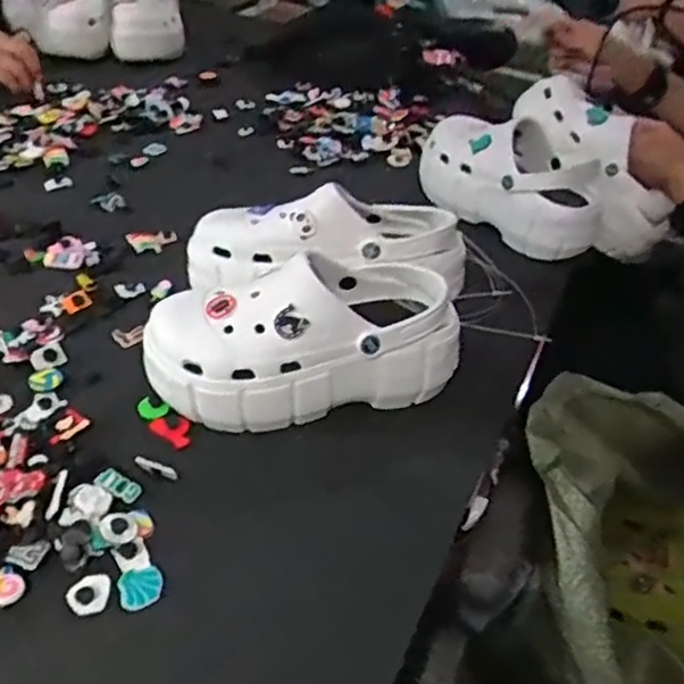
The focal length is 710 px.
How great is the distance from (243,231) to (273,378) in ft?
0.561

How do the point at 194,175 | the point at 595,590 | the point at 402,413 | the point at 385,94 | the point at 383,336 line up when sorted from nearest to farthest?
the point at 595,590
the point at 383,336
the point at 402,413
the point at 194,175
the point at 385,94

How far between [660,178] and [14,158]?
31.09 inches

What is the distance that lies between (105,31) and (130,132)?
0.313m

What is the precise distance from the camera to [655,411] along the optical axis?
2.184 feet

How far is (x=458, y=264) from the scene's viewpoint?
0.672 meters

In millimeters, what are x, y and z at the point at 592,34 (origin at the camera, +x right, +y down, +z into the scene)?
(357, -438, 1006)

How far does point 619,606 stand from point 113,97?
915 mm

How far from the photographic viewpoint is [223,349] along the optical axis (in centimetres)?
52.6

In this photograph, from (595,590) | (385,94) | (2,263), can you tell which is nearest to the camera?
(595,590)

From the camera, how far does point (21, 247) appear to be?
28.64 inches

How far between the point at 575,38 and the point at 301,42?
24.35 inches

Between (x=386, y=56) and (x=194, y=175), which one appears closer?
(x=194, y=175)

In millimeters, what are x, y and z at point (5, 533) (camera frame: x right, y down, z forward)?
(-219, 124, 458)

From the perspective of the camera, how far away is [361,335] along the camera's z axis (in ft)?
1.768

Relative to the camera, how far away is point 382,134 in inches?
41.17

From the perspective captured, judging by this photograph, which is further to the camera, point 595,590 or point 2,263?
point 2,263

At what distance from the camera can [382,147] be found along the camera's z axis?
1016 mm

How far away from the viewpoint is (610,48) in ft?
3.591

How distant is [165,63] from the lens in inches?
48.87

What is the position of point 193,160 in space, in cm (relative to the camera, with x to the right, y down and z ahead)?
(-19.8, -24.2, 94.2)

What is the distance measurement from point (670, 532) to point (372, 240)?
44.1 cm

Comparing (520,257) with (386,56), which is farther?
(386,56)
